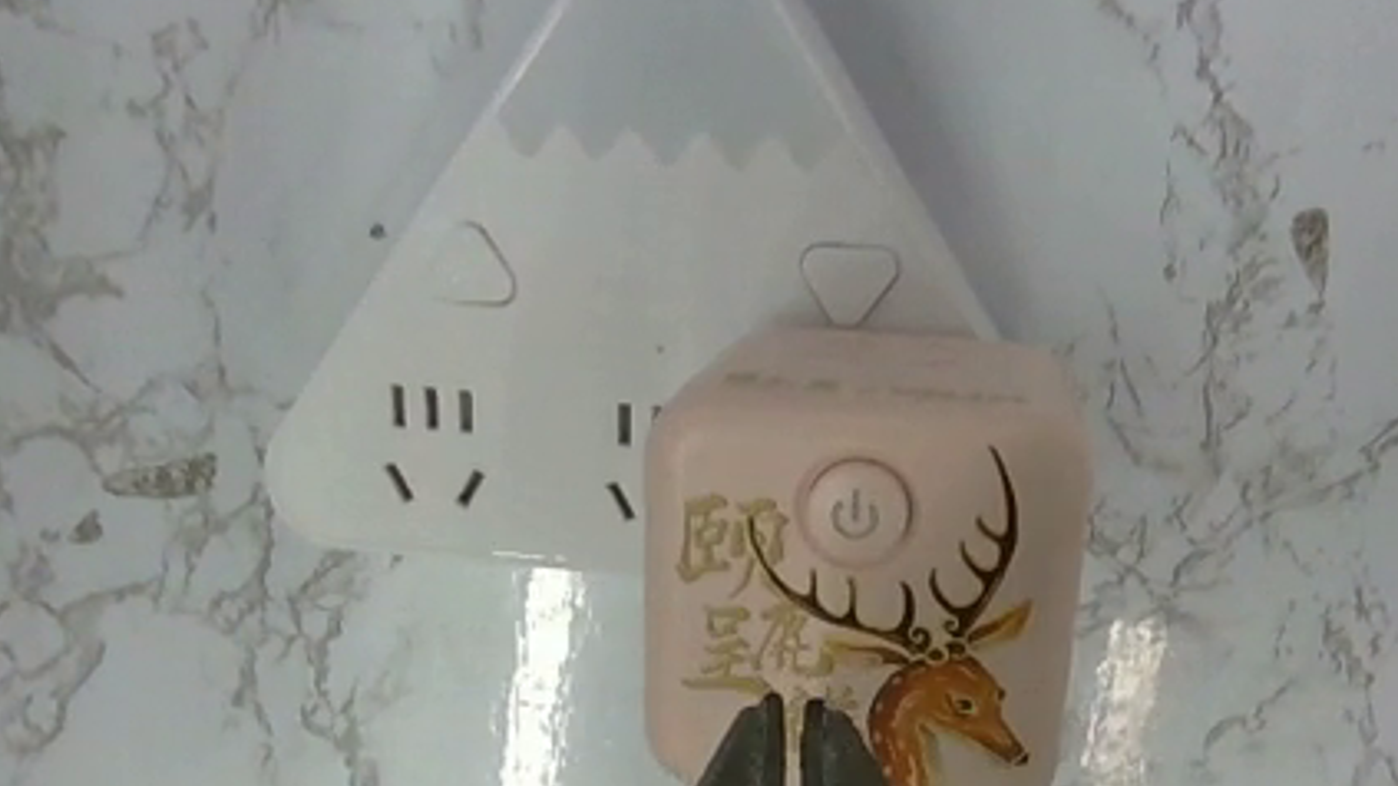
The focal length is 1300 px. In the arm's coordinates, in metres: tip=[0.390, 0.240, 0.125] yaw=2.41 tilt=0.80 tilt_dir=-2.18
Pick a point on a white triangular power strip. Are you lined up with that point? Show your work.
White triangular power strip: pixel (679, 183)
Spot straight below the gripper: (815, 704)
Offset right in the image ≈ -0.028 m
Offset up in the image ≈ 0.079 m
Image right, in the arm's axes = (cos(yaw), sin(yaw)) = (cos(2.41), sin(2.41)) = (-0.744, 0.668)
Image up, in the arm's axes = (-sin(yaw), cos(yaw)) = (-0.668, -0.744)
Move = offset right × image right + offset up × image up = -0.028 × (-0.744, 0.668) + 0.079 × (-0.668, -0.744) = (-0.032, -0.077) m
New position = tip + move = (0.390, 0.240) + (-0.032, -0.077) = (0.358, 0.163) m
Distance to move = √((-0.032)² + (-0.077)²) = 0.083 m
Lined up (within 0.02 m)? 0.083 ≥ 0.02, so no
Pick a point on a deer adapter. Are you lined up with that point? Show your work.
Deer adapter: pixel (864, 497)
Spot straight below the gripper: (815, 704)
Offset right in the image ≈ 0.008 m
Offset up in the image ≈ 0.027 m
Image right, in the arm's axes = (cos(yaw), sin(yaw)) = (cos(2.41), sin(2.41)) = (-0.744, 0.668)
Image up, in the arm's axes = (-sin(yaw), cos(yaw)) = (-0.668, -0.744)
Move = offset right × image right + offset up × image up = 0.008 × (-0.744, 0.668) + 0.027 × (-0.668, -0.744) = (-0.024, -0.015) m
New position = tip + move = (0.390, 0.240) + (-0.024, -0.015) = (0.366, 0.225) m
Distance to move = √((-0.024)² + (-0.015)²) = 0.028 m
Lined up (within 0.02 m)? 0.028 ≥ 0.02, so no
